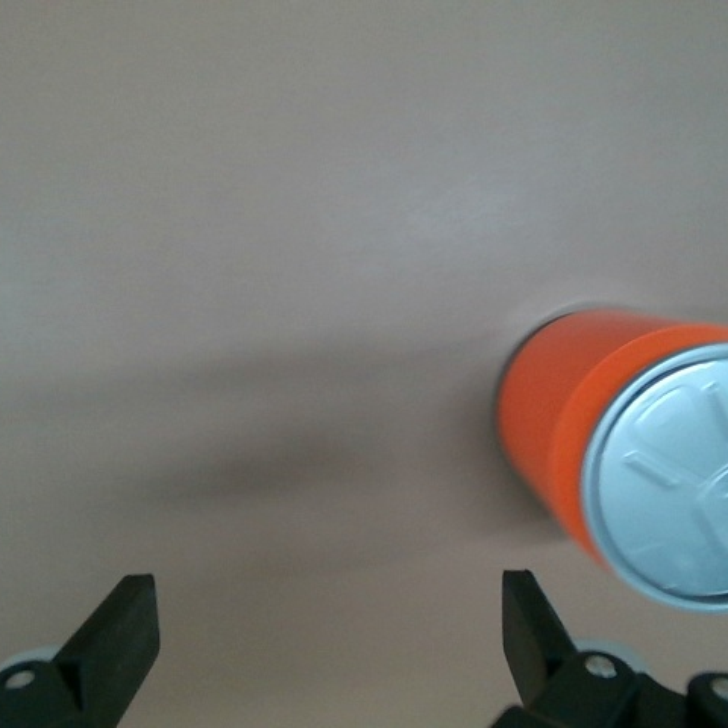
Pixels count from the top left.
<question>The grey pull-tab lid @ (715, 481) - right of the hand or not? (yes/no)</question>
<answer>Yes</answer>
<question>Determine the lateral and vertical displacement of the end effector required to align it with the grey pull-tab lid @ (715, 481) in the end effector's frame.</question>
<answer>Right: 21.5 cm / down: 2.8 cm</answer>
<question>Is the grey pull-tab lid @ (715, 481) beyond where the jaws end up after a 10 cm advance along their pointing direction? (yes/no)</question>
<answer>Yes</answer>
